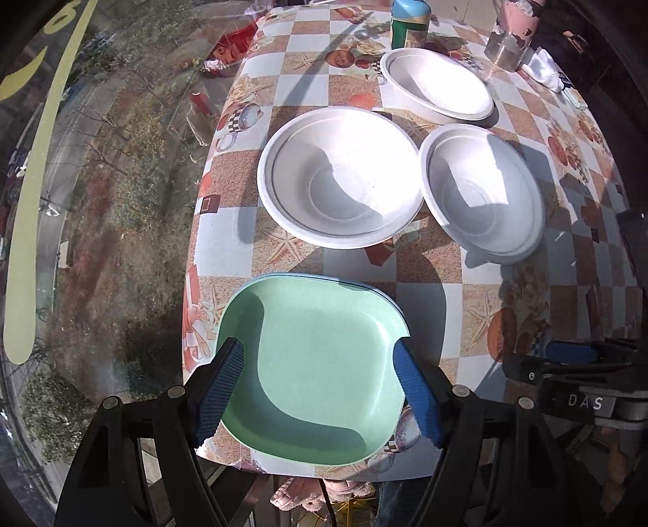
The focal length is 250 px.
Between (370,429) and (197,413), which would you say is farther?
(370,429)

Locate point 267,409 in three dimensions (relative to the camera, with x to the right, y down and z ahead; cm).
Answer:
(-4.3, 10.8, 18.1)

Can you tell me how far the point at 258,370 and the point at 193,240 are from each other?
0.137 metres

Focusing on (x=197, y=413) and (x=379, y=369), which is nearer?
(x=197, y=413)

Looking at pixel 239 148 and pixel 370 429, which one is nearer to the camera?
pixel 370 429

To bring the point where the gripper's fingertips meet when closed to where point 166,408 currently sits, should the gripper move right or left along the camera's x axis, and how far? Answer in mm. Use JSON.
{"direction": "left", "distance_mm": 48}

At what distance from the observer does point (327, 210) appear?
0.214 meters

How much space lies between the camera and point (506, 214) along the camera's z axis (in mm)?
196

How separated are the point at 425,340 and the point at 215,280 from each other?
0.190 m

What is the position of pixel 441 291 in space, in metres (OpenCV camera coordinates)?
(0.104, 0.013, 0.196)

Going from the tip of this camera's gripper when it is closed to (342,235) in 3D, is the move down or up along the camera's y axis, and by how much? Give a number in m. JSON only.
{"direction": "up", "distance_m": 0.064}

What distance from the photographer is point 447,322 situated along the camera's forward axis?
19.2cm

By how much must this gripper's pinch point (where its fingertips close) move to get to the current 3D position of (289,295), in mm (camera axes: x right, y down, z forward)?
(-22, -21, 54)

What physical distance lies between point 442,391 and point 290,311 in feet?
0.444

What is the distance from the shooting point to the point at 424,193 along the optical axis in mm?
179

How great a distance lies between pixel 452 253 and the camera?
0.653 ft

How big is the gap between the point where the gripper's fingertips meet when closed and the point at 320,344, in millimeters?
60

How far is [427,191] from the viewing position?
0.178 m

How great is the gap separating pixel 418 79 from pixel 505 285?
0.856ft

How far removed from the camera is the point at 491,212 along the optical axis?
0.651 feet

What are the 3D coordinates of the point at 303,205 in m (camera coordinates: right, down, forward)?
(-0.014, -0.061, 0.210)

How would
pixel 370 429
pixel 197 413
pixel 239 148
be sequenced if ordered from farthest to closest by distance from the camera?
pixel 239 148 → pixel 370 429 → pixel 197 413

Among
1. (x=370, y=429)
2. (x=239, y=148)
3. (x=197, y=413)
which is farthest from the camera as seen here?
(x=239, y=148)

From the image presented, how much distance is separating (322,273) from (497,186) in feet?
0.664

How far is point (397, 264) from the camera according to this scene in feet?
0.669

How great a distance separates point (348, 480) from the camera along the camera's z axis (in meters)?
0.182

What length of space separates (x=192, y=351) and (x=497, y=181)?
1.144ft
